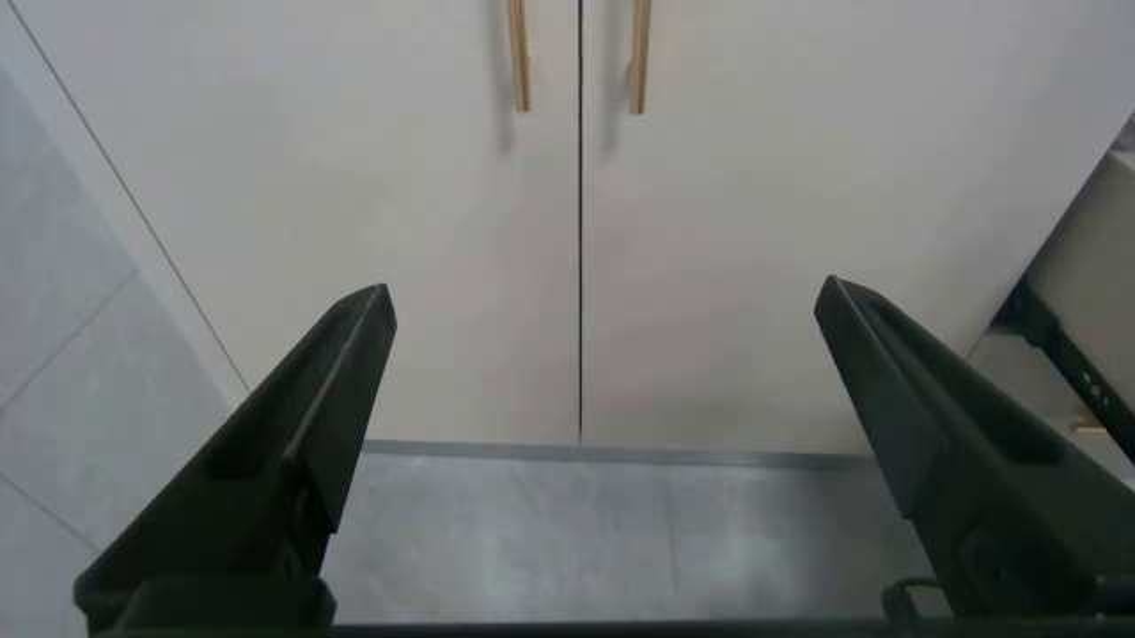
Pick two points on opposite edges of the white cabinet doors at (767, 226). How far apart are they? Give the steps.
Real size ≈ 39.9 cm
Endpoints: (584, 226), (1052, 226)
Apparent size = 1052 - 584 = 468 px
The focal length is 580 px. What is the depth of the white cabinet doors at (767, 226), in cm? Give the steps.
Depth = focal length * real size / apparent size = 580 * 39.9 / 468 = 49.4 cm
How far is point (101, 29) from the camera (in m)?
0.403
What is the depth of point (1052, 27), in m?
0.379
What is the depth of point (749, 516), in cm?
76.1
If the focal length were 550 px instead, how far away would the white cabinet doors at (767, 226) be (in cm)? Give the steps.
Depth = focal length * real size / apparent size = 550 * 39.9 / 468 = 46.9 cm
